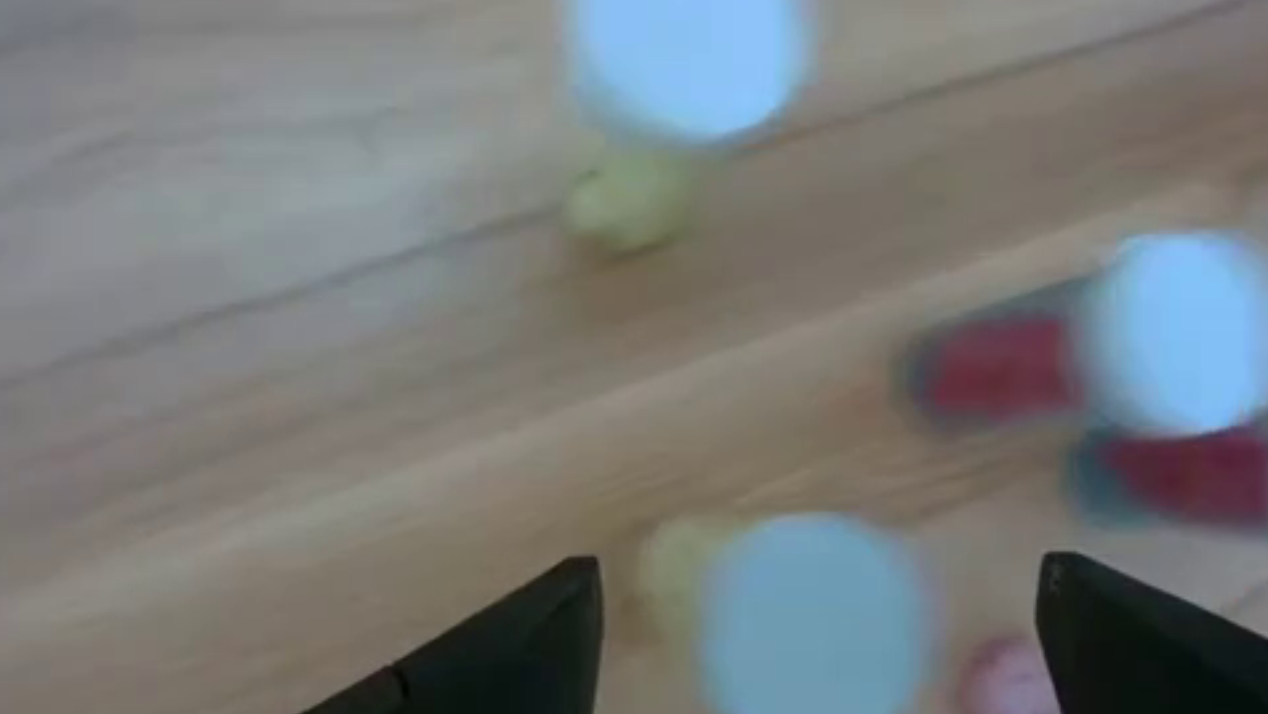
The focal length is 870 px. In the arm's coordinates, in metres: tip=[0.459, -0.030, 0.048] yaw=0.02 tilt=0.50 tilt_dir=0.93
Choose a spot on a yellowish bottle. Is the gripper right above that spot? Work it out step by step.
Yellowish bottle: at (803, 632)
Going straight down, the gripper lands at: (820, 595)
Offset right in the picture ≈ -0.009 m
Offset up in the picture ≈ -0.002 m
Picture right, in the arm's axes = (cos(yaw), sin(yaw)) = (cos(0.02), sin(0.02)) = (1.000, 0.020)
Picture up, in the arm's axes = (-sin(yaw), cos(yaw)) = (-0.020, 1.000)
Move = offset right × picture right + offset up × picture up = -0.009 × (1.000, 0.020) + (-0.002) × (-0.020, 1.000) = (-0.009, -0.002) m
Goal = tip + move = (0.459, -0.030) + (-0.009, -0.002) = (0.450, -0.032) m
Length of the move = √((-0.009)² + (-0.002)²) = 0.009 m
Lined up (within 0.02 m)? 0.009 < 0.02, so yes
